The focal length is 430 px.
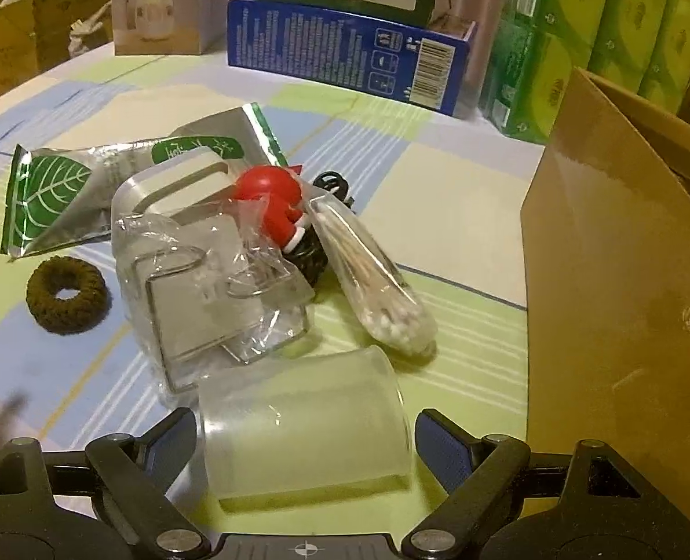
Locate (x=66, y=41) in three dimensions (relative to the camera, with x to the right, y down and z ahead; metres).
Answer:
(-0.741, -0.684, 0.884)

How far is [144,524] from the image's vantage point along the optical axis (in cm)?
5.6

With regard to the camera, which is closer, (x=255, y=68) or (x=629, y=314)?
(x=629, y=314)

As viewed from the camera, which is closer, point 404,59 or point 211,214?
point 211,214

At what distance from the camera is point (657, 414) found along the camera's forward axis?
3.48 inches

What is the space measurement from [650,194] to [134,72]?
1.754 feet

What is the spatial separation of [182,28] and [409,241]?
443 millimetres

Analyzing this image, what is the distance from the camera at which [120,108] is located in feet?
1.206

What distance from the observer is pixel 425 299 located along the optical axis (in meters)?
0.240

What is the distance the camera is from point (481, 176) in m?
0.357

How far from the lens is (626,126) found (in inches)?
5.75

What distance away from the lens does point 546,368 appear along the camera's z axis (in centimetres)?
18.7

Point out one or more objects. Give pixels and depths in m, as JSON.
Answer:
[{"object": "frosted cup", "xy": [304, 424], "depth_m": 0.129}, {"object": "box", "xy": [643, 282], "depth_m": 0.116}]

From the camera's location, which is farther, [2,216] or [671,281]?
[2,216]

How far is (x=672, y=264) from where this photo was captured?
10.0 cm

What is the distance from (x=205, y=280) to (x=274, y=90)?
1.093 feet

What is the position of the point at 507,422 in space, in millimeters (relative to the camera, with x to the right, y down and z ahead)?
(78, 66, 189)

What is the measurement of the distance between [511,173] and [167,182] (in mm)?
306
